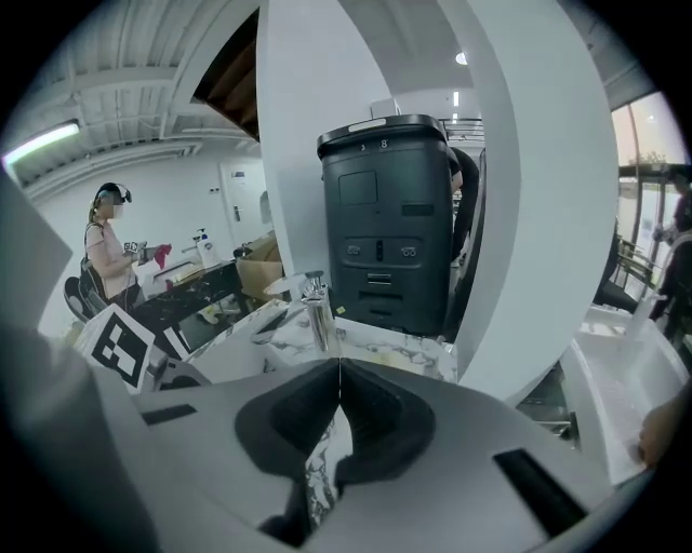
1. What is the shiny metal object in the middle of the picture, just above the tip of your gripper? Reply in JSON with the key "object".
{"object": "faucet"}
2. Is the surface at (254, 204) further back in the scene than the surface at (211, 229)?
yes
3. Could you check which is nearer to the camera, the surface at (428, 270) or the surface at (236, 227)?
surface at (428, 270)
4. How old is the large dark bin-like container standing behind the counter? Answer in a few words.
Can't tell from the photo.
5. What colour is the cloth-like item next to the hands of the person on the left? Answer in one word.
Red
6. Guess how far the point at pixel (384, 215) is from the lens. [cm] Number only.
56.7
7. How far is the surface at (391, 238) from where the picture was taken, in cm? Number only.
59.1
